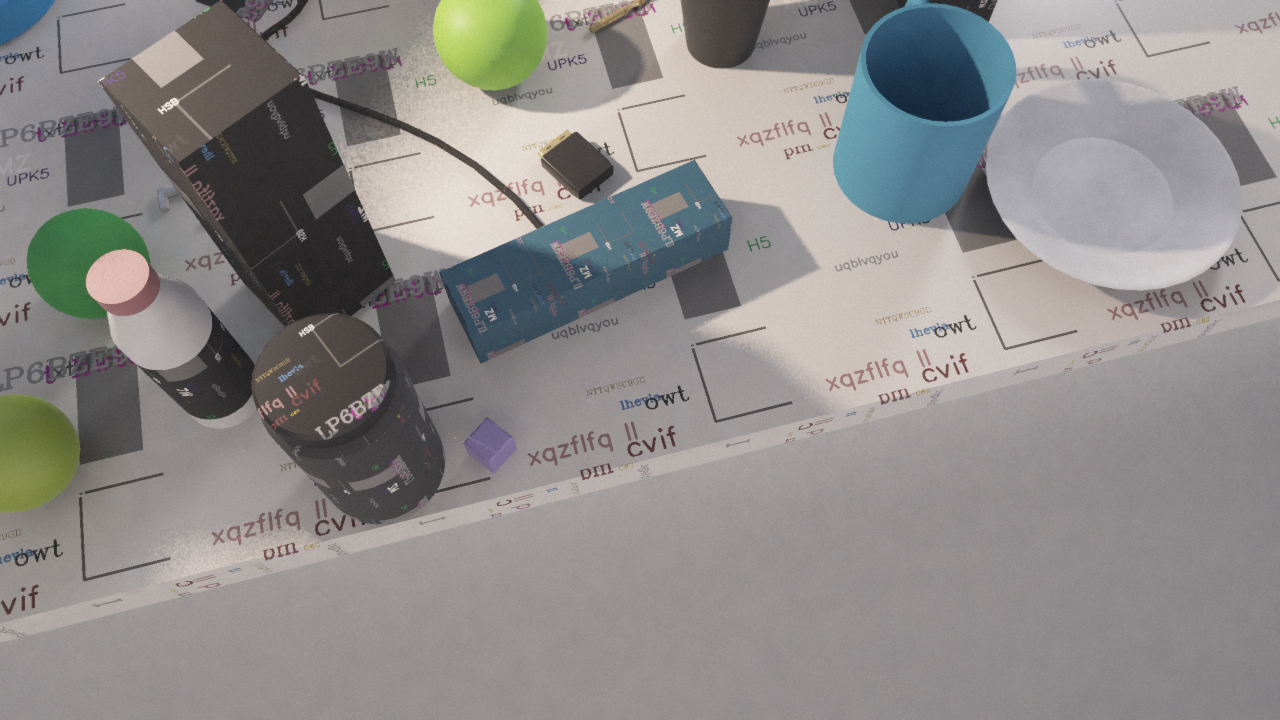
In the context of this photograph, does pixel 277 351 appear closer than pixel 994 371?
Yes

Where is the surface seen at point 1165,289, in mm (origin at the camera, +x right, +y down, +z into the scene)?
(331, -44, 671)

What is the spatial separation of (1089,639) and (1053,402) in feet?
0.928

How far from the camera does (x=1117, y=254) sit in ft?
2.220

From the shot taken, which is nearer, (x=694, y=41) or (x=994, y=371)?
(x=994, y=371)

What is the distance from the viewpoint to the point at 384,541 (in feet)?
2.065

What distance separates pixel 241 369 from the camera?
0.610 m

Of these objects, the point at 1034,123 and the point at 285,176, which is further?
the point at 1034,123

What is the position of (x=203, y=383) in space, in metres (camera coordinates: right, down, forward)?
(-0.239, 0.013, 0.584)

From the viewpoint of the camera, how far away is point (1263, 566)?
1210 millimetres

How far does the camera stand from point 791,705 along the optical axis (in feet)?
3.777

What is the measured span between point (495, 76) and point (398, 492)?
290mm

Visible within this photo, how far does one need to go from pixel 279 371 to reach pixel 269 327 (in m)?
0.177

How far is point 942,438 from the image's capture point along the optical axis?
1277mm

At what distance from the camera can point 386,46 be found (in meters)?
0.756

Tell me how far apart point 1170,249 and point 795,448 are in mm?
644

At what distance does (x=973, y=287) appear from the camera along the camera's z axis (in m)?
0.672
